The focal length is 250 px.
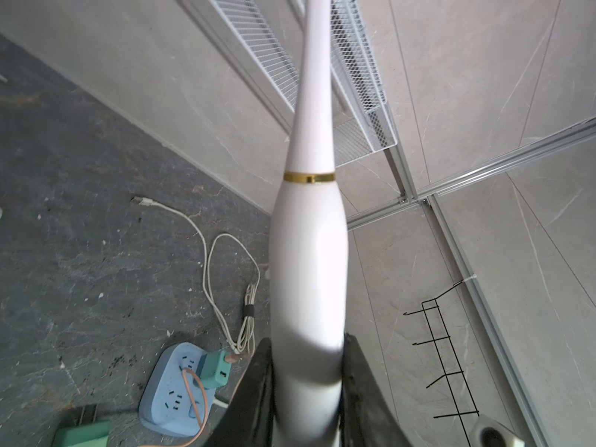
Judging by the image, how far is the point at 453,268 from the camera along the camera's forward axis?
70.2 centimetres

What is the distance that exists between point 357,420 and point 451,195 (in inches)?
33.65

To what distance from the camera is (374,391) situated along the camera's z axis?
7.1 centimetres

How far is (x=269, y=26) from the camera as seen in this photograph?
0.374 m

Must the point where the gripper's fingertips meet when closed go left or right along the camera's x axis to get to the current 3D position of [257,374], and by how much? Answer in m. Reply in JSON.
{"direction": "left", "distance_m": 0.017}

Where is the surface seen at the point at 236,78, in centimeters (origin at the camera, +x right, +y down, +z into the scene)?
(-10.9, -24.3, 44.4)

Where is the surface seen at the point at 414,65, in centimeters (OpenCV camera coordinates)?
(21.9, -27.8, 45.0)

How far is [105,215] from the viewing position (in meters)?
0.380

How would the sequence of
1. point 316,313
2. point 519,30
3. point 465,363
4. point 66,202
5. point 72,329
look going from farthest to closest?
1. point 465,363
2. point 519,30
3. point 66,202
4. point 72,329
5. point 316,313

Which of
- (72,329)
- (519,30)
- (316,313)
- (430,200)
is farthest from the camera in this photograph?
(430,200)

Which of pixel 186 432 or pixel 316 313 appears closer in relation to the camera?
pixel 316 313

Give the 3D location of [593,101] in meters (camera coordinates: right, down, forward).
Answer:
(0.728, -0.281, 0.570)

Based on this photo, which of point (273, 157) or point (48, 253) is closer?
point (48, 253)

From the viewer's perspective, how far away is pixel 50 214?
1.069 ft

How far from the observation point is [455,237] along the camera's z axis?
2.311ft

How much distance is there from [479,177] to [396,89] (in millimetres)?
445

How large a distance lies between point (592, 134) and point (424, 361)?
28.08 inches

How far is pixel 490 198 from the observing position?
703 millimetres

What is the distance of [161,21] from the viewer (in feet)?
1.186

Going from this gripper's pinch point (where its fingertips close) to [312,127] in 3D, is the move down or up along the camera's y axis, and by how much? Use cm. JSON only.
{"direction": "up", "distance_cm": 7.1}

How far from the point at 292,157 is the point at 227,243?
0.542 meters

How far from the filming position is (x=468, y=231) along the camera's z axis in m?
0.708

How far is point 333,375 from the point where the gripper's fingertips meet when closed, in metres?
0.022

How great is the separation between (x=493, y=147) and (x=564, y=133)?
179 mm

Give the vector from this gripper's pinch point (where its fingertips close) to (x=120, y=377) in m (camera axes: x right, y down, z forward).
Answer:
(-0.229, 0.137, 0.239)

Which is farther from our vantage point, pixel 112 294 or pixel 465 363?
pixel 465 363

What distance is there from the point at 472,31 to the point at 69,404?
74.9 centimetres
